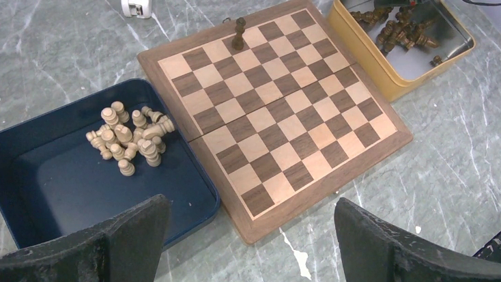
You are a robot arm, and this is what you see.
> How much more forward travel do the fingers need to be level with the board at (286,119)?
That'd be 21.9 centimeters.
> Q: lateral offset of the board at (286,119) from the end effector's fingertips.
3.6 centimeters to the right to line up with the board at (286,119).
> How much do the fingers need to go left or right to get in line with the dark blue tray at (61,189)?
Probably 22.9 centimeters to the left.
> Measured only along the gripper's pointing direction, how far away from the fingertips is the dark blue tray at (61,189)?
Approximately 11.0 centimeters.
